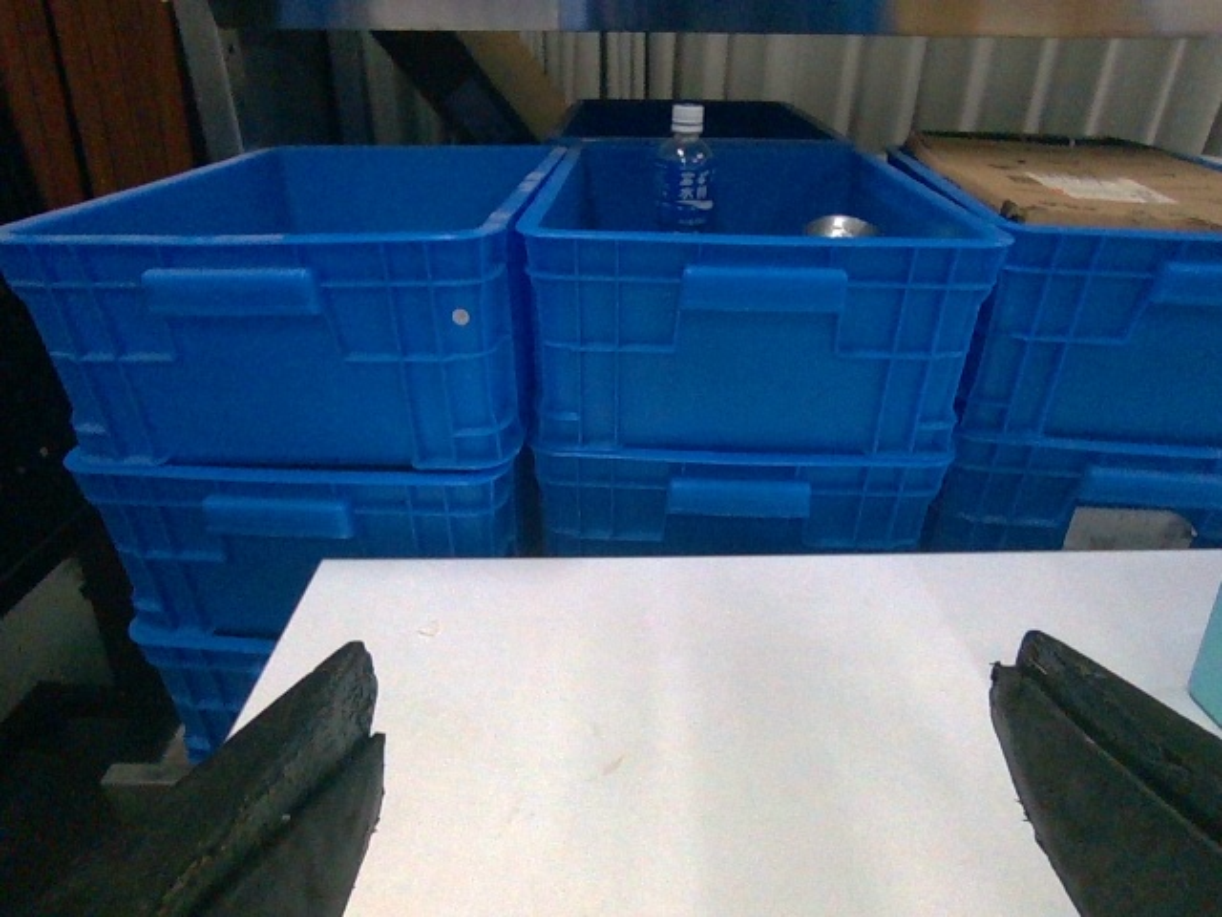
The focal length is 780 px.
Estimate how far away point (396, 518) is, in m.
0.541
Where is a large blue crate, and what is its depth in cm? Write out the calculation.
Location: (753, 335)
Edge pixels: (535, 298), (982, 298)
Span in pixels = 982 − 535 = 447 px
Physical span ≈ 29.2 cm
Distance from the camera = focal length × physical span ÷ span in pixels = 780 × 29.2 ÷ 447 = 51.0 cm
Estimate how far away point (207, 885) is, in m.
0.066
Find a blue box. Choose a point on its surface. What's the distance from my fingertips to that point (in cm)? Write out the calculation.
Where the fingertips would meet: pixel (694, 651), depth ≈ 10.0 cm
Blue box: pixel (631, 501), depth ≈ 58.4 cm
Ahead = object depth − fingertip depth = 58.4 − 10.0 = 48.4 cm
Right of the fingertips ≈ -0.6 cm
Down from the fingertips ≈ -0.4 cm
Total distance = √(ahead² + right² + down²) = √(48.4² + (-0.6)² + (-0.4)²) = 48.4 cm
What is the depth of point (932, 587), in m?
0.515
